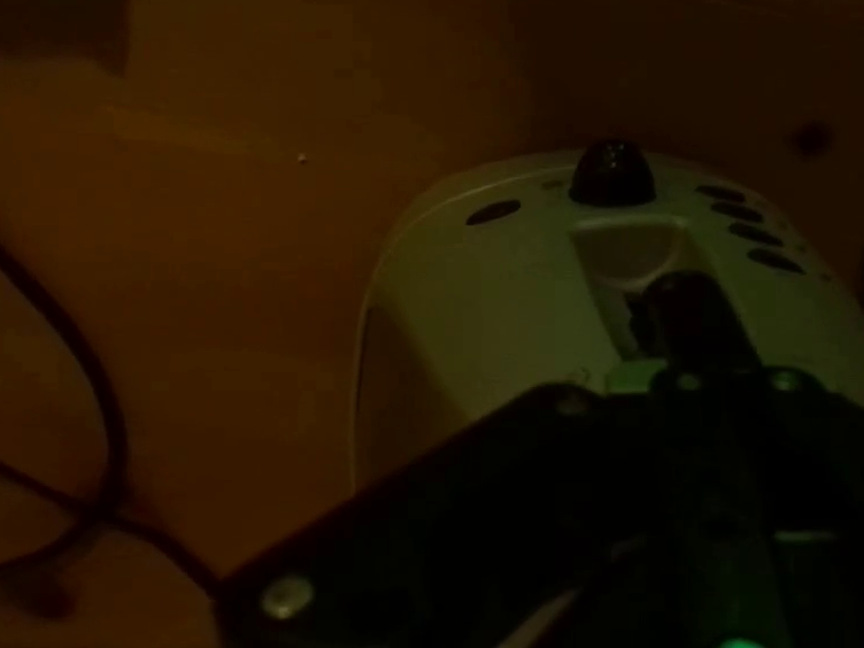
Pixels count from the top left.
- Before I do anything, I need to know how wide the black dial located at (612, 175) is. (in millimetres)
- 24 mm
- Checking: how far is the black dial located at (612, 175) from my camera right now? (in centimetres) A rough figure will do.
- 25 cm
